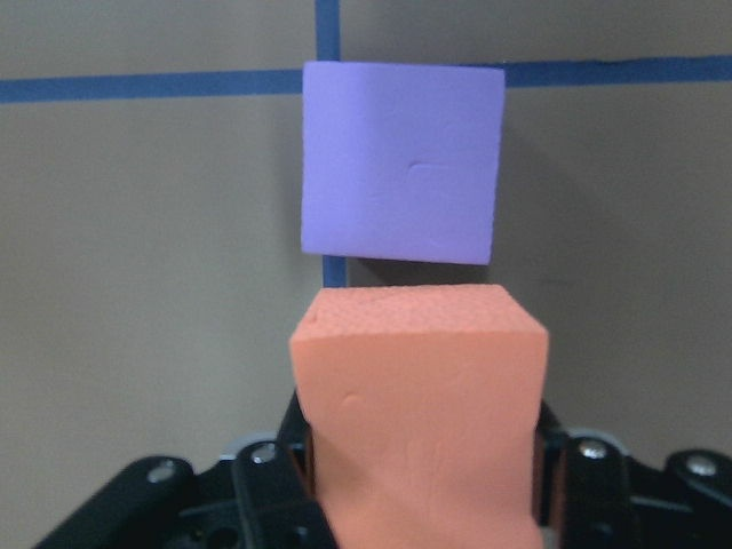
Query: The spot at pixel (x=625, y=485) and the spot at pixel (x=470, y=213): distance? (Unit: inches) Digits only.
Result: 3.4
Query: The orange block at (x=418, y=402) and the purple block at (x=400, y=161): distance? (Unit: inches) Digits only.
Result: 2.9
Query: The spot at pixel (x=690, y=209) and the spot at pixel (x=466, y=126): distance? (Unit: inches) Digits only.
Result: 4.8
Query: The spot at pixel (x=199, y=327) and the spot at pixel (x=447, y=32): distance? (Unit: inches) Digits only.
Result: 6.5
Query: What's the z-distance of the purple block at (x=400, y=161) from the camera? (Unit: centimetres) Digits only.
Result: 15.9
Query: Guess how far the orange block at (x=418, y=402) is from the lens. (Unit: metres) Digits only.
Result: 0.121
